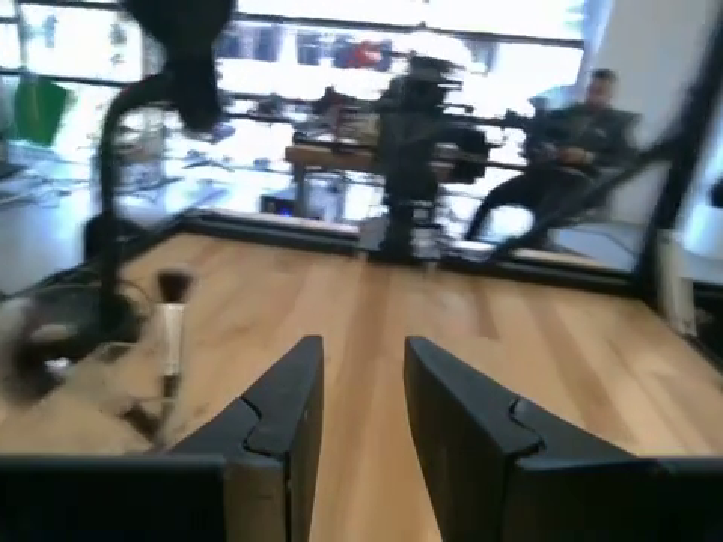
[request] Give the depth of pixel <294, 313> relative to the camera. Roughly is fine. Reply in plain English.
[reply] Approximately 57 cm.
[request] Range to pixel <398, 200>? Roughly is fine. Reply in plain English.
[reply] The depth is 75 cm.
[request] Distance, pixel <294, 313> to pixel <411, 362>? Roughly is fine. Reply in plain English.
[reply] About 48 cm apart.
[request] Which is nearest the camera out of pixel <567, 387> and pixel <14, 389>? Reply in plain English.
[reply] The nearer one is pixel <14, 389>.
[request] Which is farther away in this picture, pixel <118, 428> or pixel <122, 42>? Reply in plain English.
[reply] Looks like pixel <122, 42>.
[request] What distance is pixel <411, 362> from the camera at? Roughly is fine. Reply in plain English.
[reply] The depth is 10 cm.
